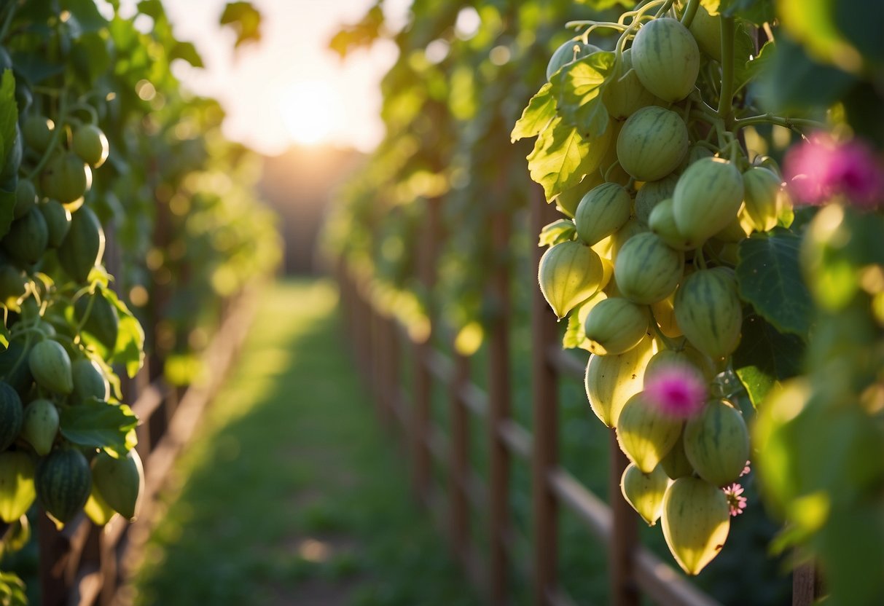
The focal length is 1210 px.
Measured from the camera, the green striped fruit at (695, 522) is 104 cm away.
The photo places the green leaf at (775, 280) at a depth of 97 cm.
In camera coordinates, the pink flower at (676, 389) has a depth of 99 cm.
From the lens, the vine stem at (726, 69) is about 104 cm away.
From where the picture was taken, the point at (613, 384) is about 108 cm away.
Seen from the camera, the point at (647, 52) lies at a depth of 102 cm.
Of the point at (609, 386) and the point at (25, 422), the one with the larger depth is the point at (25, 422).
